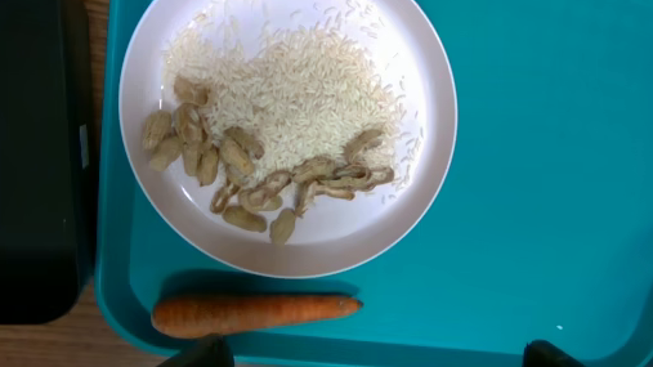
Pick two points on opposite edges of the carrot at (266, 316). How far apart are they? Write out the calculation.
Physical size ~ 11.9 cm
Edge pixels: (152, 316), (347, 316)
Size in pixels = 347 - 152 = 195 px
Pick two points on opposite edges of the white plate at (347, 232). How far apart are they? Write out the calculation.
Physical size ~ 18.6 cm
Edge pixels: (121, 126), (455, 126)
Size in pixels = 455 - 121 = 334 px
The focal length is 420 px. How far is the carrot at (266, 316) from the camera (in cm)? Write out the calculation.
Depth = focal length * physical size / size in pixels = 420 * 11.9 / 195 = 25.6 cm
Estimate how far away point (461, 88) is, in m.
0.266
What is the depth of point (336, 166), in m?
0.252
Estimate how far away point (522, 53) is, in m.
0.267
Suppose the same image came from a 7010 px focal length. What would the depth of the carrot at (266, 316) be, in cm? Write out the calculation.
Depth = focal length * physical size / size in pixels = 7010 * 11.9 / 195 = 427.8 cm
